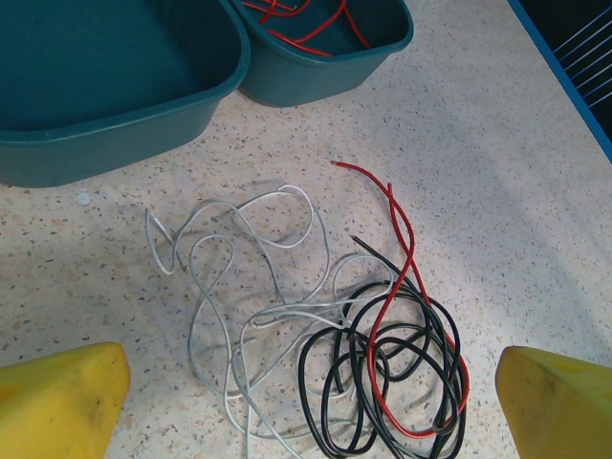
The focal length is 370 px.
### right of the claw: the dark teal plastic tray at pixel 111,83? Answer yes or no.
No

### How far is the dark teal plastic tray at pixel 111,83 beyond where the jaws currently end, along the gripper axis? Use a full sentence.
Along where the gripper points, the separation between its tips and the dark teal plastic tray at pixel 111,83 is 18.1 cm.

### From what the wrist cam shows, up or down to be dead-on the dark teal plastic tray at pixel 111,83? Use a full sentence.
In my own camera frame, to point at the dark teal plastic tray at pixel 111,83 I have to go up.

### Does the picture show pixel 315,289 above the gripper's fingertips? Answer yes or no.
Yes.

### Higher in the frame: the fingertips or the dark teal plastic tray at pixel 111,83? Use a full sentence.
The dark teal plastic tray at pixel 111,83 is higher in the frame.

